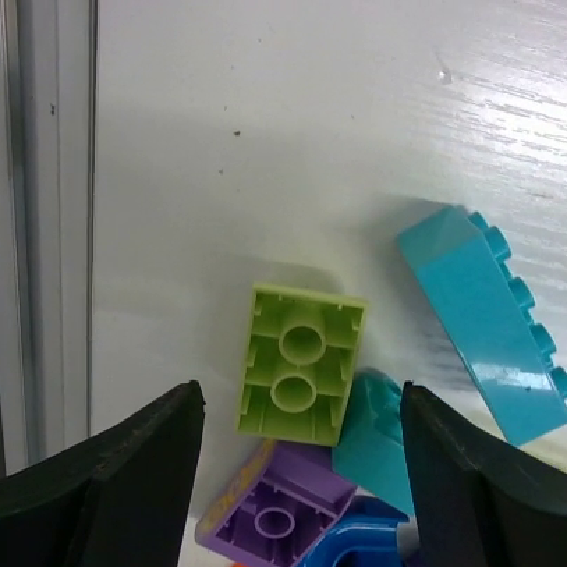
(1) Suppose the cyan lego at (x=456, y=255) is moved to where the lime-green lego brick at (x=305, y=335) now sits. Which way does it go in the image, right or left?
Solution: Left
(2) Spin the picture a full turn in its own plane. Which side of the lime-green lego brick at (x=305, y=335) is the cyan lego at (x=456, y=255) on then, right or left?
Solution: Right
